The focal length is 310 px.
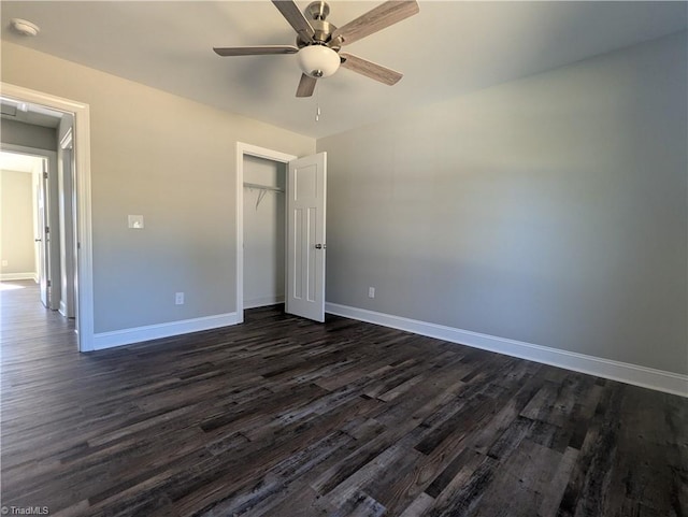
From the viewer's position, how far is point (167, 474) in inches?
55.4

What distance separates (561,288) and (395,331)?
173cm

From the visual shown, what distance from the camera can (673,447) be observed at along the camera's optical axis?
5.44 ft

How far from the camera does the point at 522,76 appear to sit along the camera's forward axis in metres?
2.82

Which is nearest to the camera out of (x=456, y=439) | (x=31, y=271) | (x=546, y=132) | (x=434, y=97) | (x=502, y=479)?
(x=502, y=479)

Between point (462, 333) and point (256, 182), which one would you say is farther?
point (256, 182)

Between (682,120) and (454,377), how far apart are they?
2454 millimetres

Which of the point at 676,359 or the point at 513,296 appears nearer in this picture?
the point at 676,359

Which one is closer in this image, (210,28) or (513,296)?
(210,28)

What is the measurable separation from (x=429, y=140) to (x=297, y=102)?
1503 mm

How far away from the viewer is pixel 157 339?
3.25 metres

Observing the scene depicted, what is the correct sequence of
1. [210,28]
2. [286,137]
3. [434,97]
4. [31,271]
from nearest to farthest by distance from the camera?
[210,28], [434,97], [286,137], [31,271]

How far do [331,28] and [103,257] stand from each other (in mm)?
2784

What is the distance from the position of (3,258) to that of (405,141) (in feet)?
31.1

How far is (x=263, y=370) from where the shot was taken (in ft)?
8.38

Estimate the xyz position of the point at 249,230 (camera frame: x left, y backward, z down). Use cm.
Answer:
(147, -488, -44)

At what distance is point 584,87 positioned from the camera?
2553 mm

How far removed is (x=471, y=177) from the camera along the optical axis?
317cm

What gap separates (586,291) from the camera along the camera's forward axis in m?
2.58

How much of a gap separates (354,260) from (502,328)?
200 centimetres

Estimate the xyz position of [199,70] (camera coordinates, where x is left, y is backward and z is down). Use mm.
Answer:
(1283, -2777, -1669)

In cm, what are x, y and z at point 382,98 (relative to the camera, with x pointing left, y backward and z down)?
(-40, -326, -167)

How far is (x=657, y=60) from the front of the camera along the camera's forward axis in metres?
2.28
